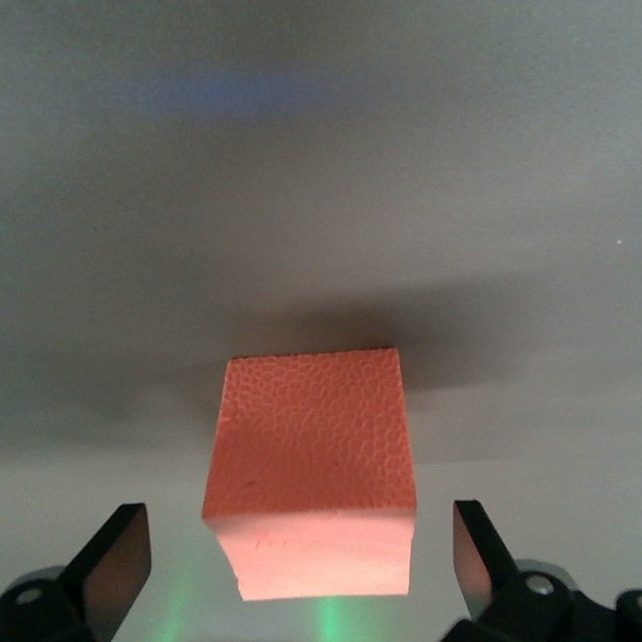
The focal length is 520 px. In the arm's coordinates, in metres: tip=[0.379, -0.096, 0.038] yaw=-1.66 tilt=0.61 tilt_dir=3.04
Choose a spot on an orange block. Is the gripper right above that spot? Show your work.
Orange block: pixel (310, 504)
Spot straight below the gripper: (302, 511)
Error right in the image ≈ 0.003 m
Error up in the image ≈ 0.017 m
Image right, in the arm's axes = (cos(yaw), sin(yaw)) = (cos(-1.66), sin(-1.66)) = (-0.089, -0.996)
Image up, in the arm's axes = (-sin(yaw), cos(yaw)) = (0.996, -0.089)
Move = error right × image right + error up × image up = 0.003 × (-0.089, -0.996) + 0.017 × (0.996, -0.089) = (0.017, -0.005) m
New position = tip + move = (0.379, -0.096) + (0.017, -0.005) = (0.396, -0.101) m
Distance to move = √(0.017² + (-0.005)²) = 0.018 m
Lined up (within 0.02 m)? 0.018 < 0.02, so yes
